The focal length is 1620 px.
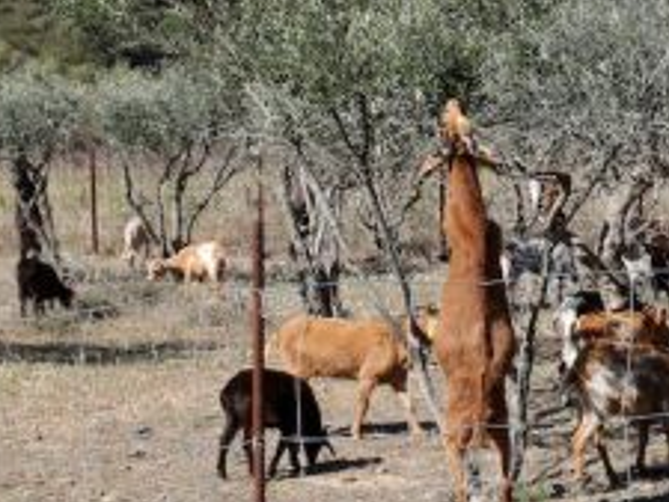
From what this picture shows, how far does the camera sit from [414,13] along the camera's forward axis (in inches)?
509

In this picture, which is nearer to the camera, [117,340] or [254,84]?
[254,84]

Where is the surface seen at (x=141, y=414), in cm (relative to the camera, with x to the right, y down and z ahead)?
(-159, 138, 1390)

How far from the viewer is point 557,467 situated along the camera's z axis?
454 inches

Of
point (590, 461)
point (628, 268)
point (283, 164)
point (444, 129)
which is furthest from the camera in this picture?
point (283, 164)

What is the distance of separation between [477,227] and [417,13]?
4000 mm

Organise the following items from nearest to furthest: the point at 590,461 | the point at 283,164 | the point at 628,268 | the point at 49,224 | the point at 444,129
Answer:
1. the point at 444,129
2. the point at 590,461
3. the point at 628,268
4. the point at 283,164
5. the point at 49,224

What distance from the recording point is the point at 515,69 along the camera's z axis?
541 inches

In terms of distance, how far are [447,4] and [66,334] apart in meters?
7.45

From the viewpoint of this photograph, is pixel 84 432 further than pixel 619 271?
No

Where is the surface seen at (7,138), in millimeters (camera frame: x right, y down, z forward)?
(-5309, -1824, 28320)

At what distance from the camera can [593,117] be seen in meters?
13.0

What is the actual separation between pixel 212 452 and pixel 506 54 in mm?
4120

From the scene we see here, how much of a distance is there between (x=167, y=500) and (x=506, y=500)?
2.60m

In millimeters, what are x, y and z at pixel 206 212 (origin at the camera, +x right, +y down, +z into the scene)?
(-2371, -710, 31796)

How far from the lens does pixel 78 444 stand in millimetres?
12651

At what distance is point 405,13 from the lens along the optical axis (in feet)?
42.2

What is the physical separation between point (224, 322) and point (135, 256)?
8539 millimetres

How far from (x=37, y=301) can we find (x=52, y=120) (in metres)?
9.19

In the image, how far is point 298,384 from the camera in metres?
11.6

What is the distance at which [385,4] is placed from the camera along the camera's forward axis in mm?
14258

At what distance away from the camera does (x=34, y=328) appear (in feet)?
64.4
